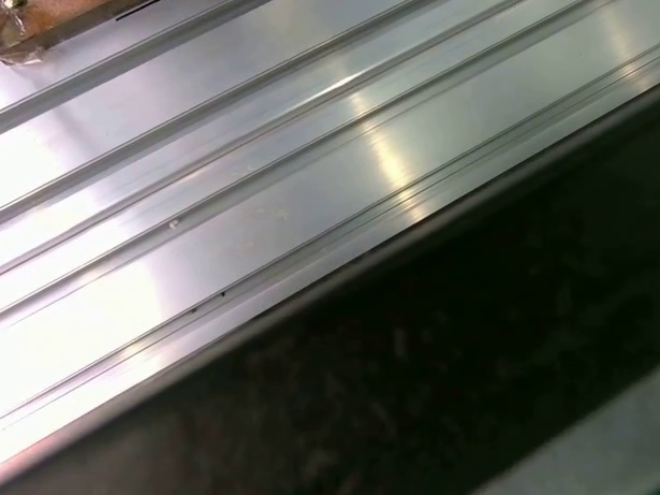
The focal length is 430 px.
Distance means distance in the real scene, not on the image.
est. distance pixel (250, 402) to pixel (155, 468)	2 inches
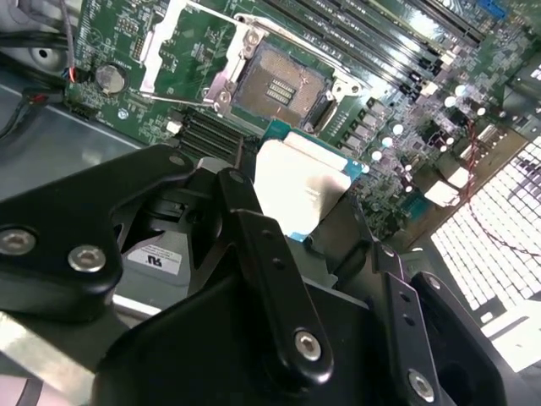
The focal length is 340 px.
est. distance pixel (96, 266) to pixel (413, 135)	10 inches
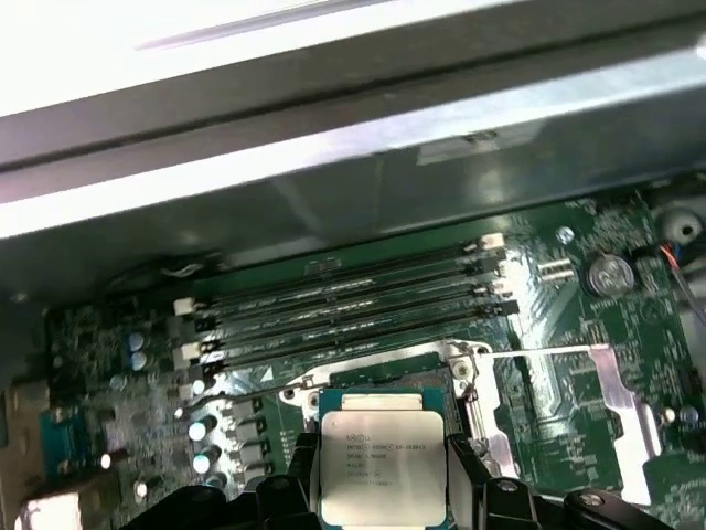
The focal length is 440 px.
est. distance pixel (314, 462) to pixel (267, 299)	4 inches
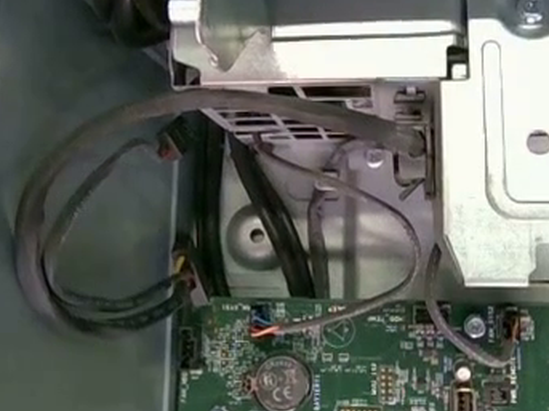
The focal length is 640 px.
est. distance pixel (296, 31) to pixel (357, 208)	4 inches
